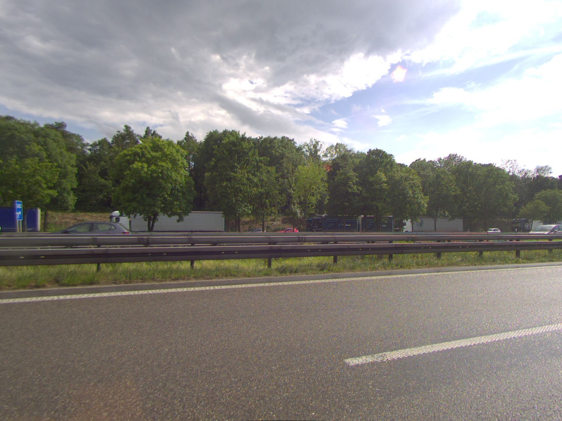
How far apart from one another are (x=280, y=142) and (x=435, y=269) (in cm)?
6886

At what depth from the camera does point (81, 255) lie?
23.6 ft

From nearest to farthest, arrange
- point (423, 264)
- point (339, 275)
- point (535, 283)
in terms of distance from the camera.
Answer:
point (535, 283) < point (339, 275) < point (423, 264)

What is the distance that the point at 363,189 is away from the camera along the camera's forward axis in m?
45.7

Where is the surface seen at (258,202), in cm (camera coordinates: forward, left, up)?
(4555, 291, 104)

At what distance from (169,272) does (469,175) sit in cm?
5955

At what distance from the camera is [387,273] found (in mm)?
8578

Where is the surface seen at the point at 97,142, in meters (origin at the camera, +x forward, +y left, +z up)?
(74.33, 39.04, 13.90)

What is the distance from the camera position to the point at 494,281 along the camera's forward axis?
7568 mm

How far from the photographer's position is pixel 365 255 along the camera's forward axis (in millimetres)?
10730

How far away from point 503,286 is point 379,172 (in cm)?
4030

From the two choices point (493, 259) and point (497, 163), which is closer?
point (493, 259)

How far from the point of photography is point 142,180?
3693cm

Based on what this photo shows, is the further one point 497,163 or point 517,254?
point 497,163

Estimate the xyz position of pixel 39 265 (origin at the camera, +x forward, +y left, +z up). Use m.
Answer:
(7.50, 5.18, -1.13)

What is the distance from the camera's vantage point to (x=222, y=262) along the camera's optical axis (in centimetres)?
869

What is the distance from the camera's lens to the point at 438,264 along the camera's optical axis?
10.3 m

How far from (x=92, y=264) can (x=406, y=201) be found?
142ft

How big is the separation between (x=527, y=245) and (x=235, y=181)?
28634mm

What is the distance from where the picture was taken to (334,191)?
47.2 meters

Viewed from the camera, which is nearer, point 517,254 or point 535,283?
point 535,283

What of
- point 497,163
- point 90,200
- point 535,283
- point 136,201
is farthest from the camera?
point 90,200

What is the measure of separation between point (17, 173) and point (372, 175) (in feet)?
131
